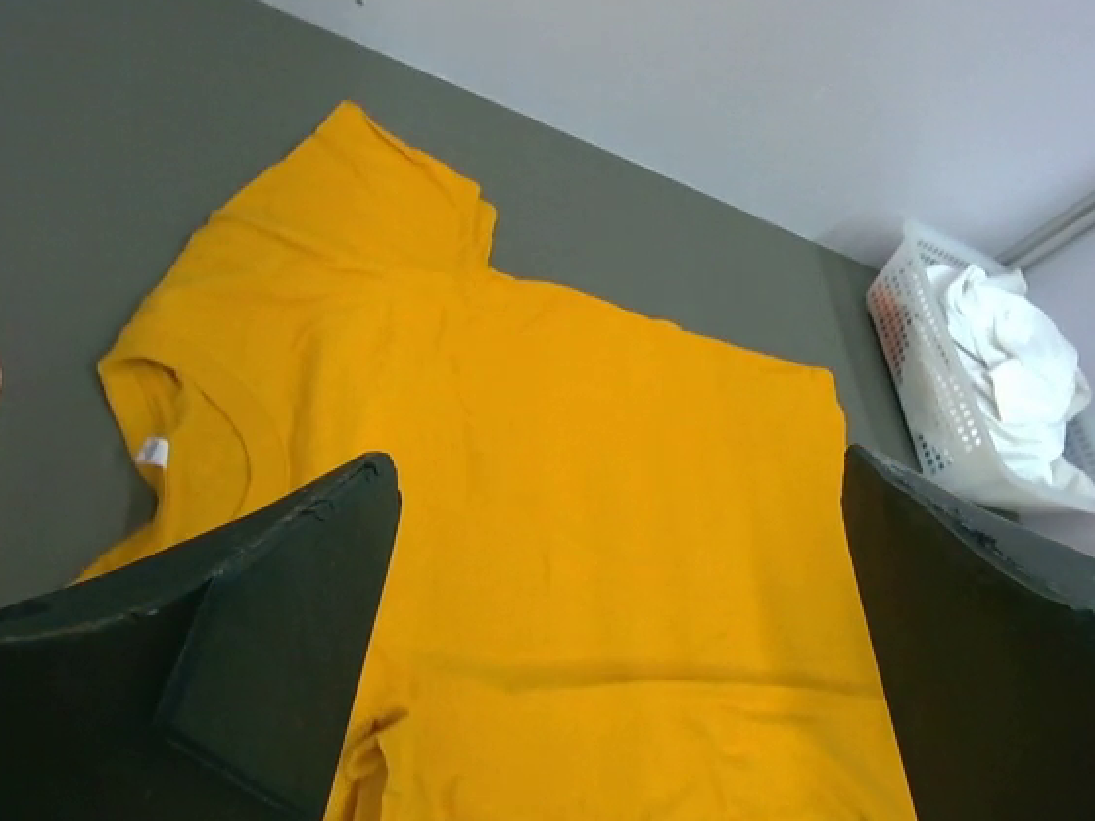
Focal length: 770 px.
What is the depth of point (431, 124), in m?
0.681
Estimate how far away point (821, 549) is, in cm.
68.0
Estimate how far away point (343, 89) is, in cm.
64.0
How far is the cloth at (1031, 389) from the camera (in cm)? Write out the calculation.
Real size ≈ 27.6 cm
Endpoints: (986, 274), (1073, 493)
Size in the image = sqrt((1073 - 986)^2 + (493 - 274)^2) = 236 px
Depth = focal length * real size / size in the image = 770 * 27.6 / 236 = 90.1 cm
